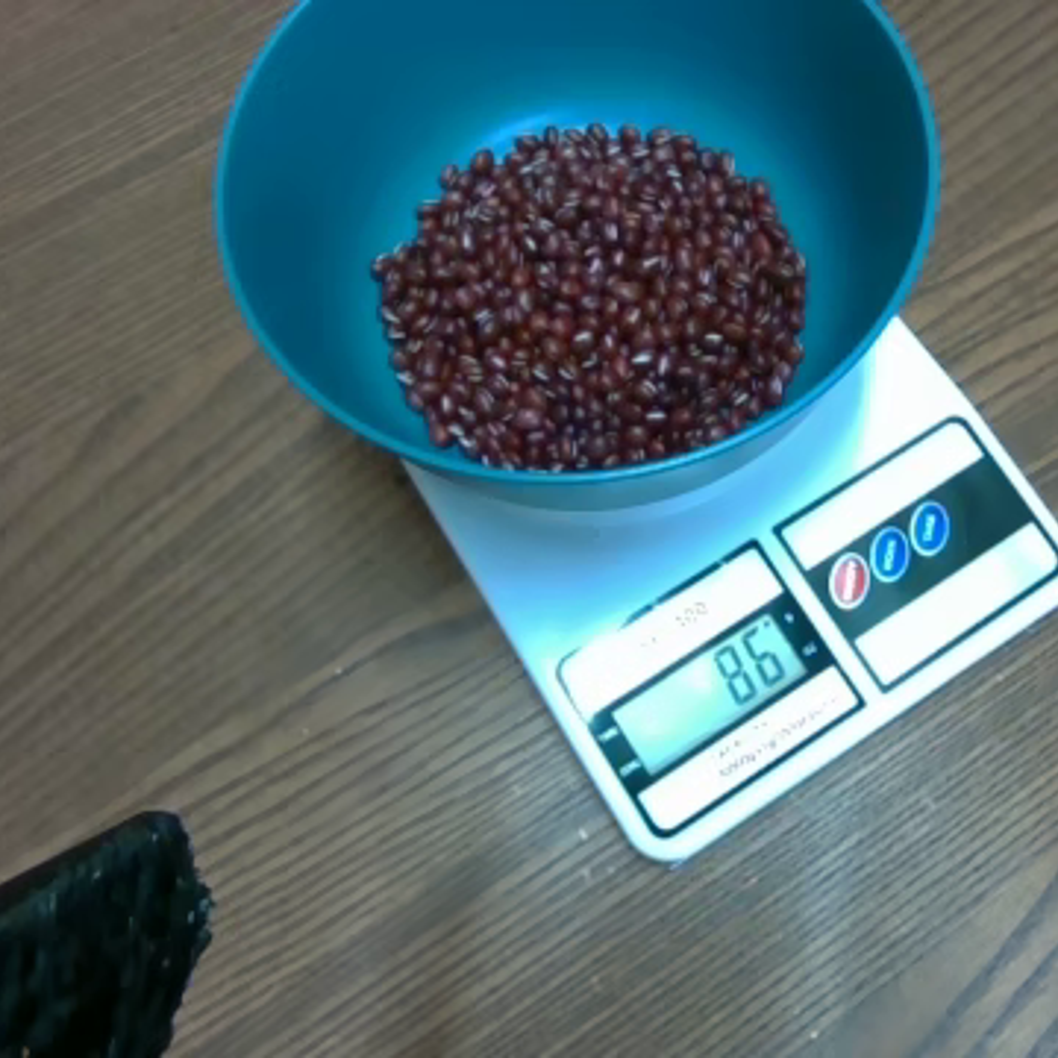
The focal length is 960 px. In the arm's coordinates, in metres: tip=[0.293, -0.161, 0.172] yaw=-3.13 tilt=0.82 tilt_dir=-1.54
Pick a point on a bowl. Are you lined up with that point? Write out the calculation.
Bowl: pixel (392, 86)
Going straight down, the gripper lands at: (675, 884)
Error right in the image ~ -0.079 m
Error up in the image ~ 0.207 m
Image right, in the arm's axes = (cos(yaw), sin(yaw)) = (cos(-3.13), sin(-3.13)) = (-1.000, -0.012)
Image up, in the arm's axes = (-sin(yaw), cos(yaw)) = (0.012, -1.000)
Move = error right * image right + error up * image up = -0.079 * (-1.000, -0.012) + 0.207 * (0.012, -1.000) = (0.081, -0.206) m
Target = tip + move = (0.293, -0.161) + (0.081, -0.206) = (0.374, -0.367) m
Distance to move = sqrt(0.081**2 + (-0.206)**2) = 0.221 m
Lined up (within 0.02 m)? 0.221 >= 0.02, so no
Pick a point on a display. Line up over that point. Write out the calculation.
Display: pixel (745, 671)
Going straight down, the gripper lands at: (675, 884)
Error right in the image ~ 0.019 m
Error up in the image ~ 0.056 m
Image right, in the arm's axes = (cos(yaw), sin(yaw)) = (cos(-3.13), sin(-3.13)) = (-1.000, -0.012)
Image up, in the arm's axes = (-sin(yaw), cos(yaw)) = (0.012, -1.000)
Move = error right * image right + error up * image up = 0.019 * (-1.000, -0.012) + 0.056 * (0.012, -1.000) = (-0.018, -0.056) m
Target = tip + move = (0.293, -0.161) + (-0.018, -0.056) = (0.275, -0.217) m
Distance to move = sqrt((-0.018)**2 + (-0.056)**2) = 0.059 m
Lined up to begin with (within 0.02 m)? 0.059 >= 0.02, so no
